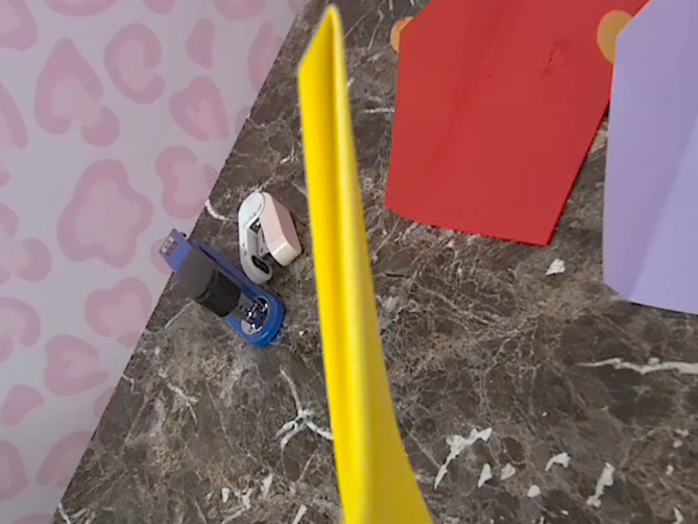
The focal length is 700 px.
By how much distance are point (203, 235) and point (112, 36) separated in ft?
0.562

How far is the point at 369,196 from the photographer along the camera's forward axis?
20.06 inches

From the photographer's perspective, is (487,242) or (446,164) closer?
(487,242)

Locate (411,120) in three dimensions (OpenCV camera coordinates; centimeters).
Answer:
(4.3, -8.7, 49.0)

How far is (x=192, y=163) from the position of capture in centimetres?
69.2

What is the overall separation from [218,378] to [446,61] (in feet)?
0.878

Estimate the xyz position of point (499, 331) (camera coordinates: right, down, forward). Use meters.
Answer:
(0.084, 0.037, 0.388)

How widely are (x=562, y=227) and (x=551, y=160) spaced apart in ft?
0.143

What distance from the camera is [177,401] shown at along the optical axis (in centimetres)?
55.0

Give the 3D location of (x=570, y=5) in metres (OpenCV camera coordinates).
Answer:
(0.140, -0.147, 0.462)

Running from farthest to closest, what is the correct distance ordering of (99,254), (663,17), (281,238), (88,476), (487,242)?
(99,254) → (88,476) → (281,238) → (487,242) → (663,17)

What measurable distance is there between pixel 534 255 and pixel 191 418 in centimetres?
28.7

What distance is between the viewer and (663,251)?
34.6 centimetres

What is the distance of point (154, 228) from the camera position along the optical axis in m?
0.679

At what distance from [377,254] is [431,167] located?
6.4 cm

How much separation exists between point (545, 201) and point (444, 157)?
0.293 ft

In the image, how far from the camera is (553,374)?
13.94 inches

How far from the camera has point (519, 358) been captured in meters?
0.371

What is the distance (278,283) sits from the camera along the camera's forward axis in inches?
21.00

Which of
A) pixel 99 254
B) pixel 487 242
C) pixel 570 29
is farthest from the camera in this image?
pixel 99 254

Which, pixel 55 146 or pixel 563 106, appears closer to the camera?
pixel 563 106

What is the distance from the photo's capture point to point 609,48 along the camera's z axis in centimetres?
36.2

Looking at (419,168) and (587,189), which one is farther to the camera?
(419,168)
